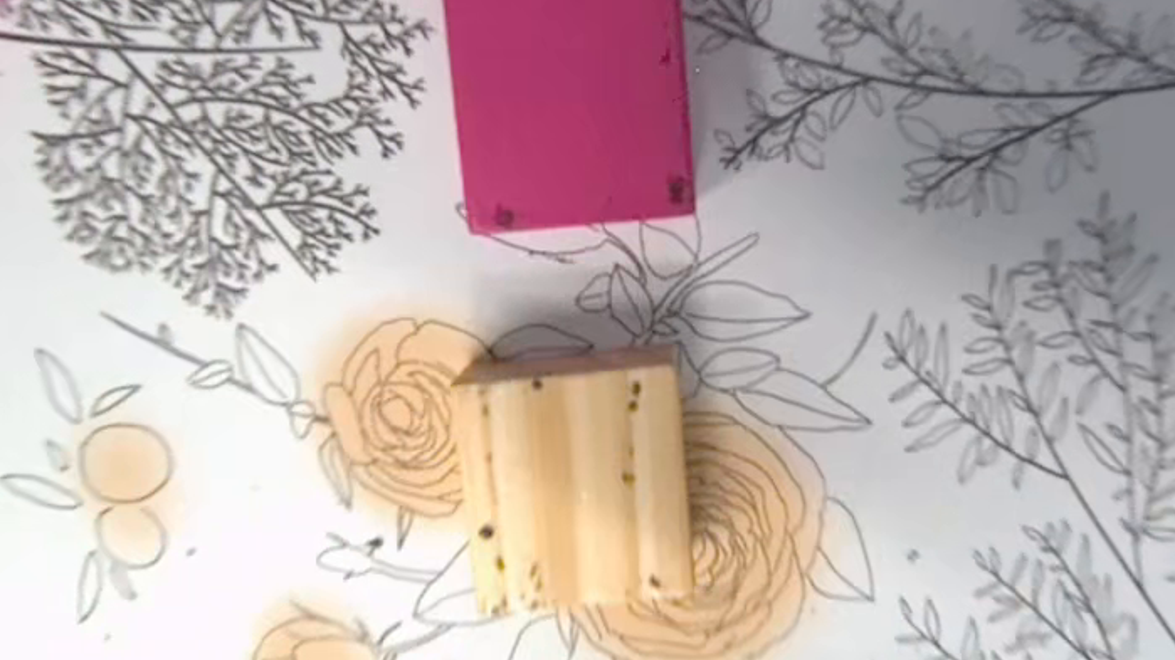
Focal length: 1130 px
What does the wood cube at 577,521 measure across? Answer: 2.9cm.
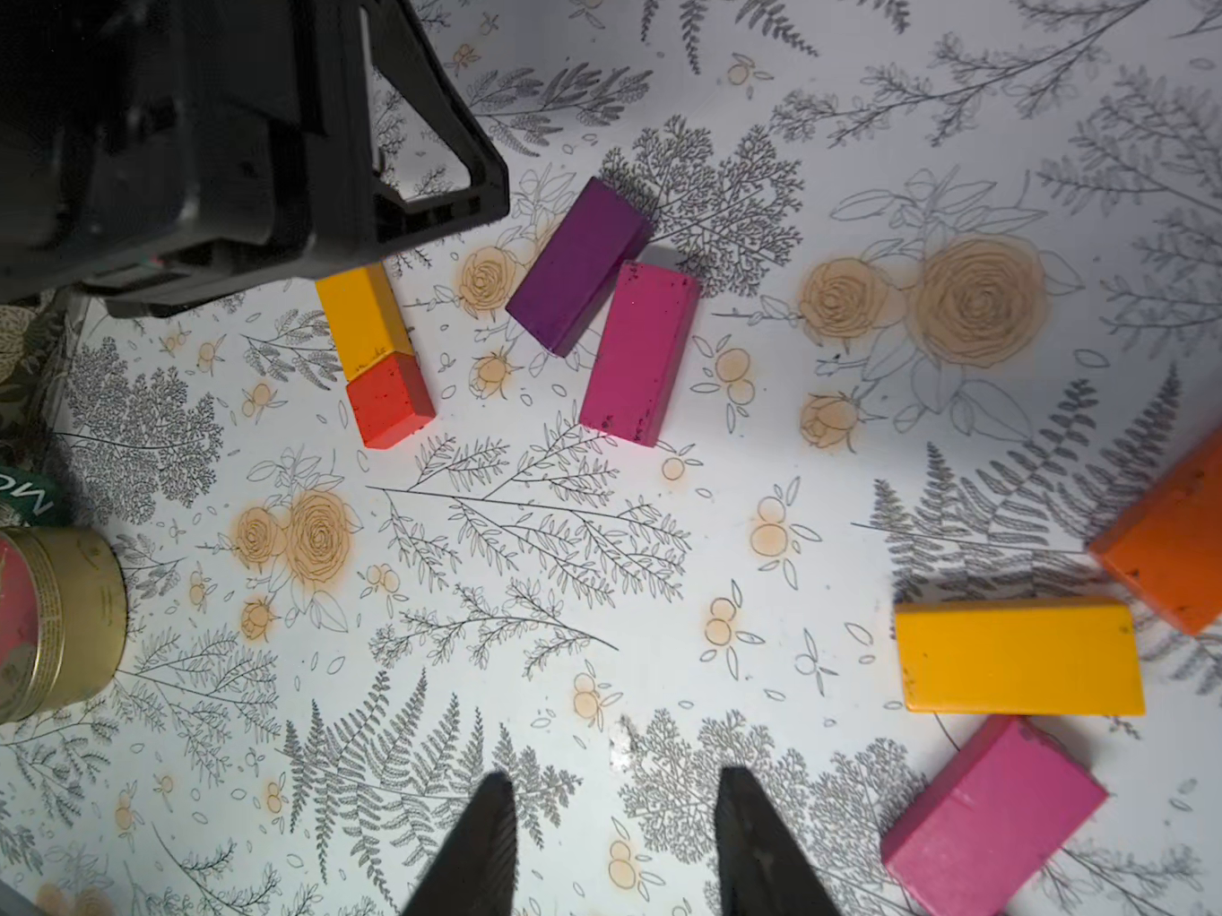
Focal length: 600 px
What does the purple block at 604,229 measure across? Answer: 3.1cm.
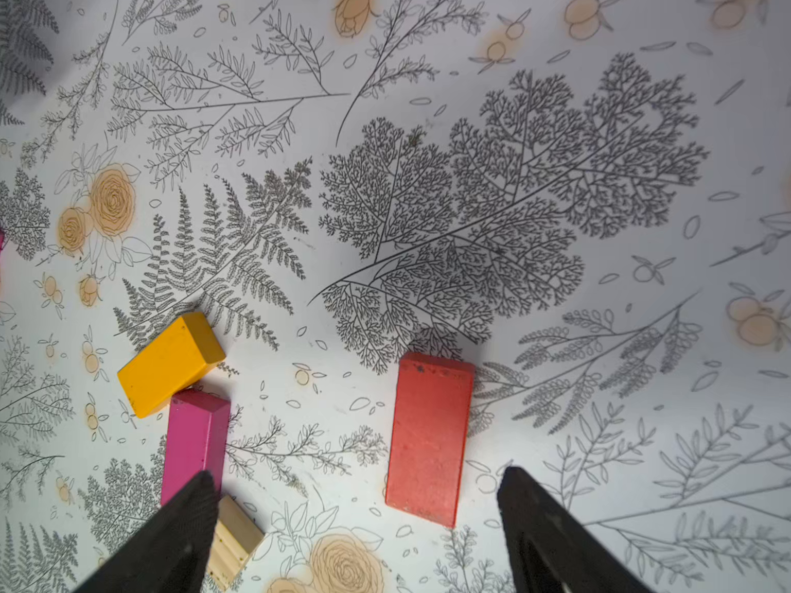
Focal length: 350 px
What does the yellow block at 184,351 measure across? Answer: 3.0cm.
